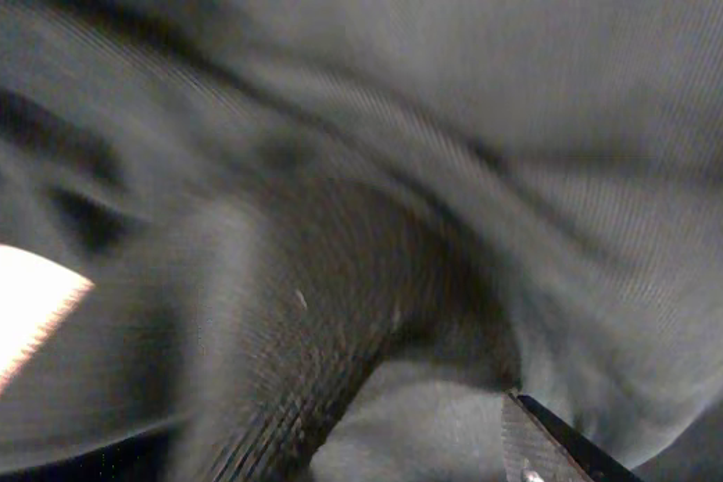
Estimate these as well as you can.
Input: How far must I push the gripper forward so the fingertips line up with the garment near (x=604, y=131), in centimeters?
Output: 2 cm
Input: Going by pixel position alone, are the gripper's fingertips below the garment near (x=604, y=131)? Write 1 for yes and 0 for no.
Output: 1
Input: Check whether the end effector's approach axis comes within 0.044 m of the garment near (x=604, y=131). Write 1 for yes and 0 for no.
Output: 0
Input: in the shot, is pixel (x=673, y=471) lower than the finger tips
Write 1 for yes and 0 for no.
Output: 1
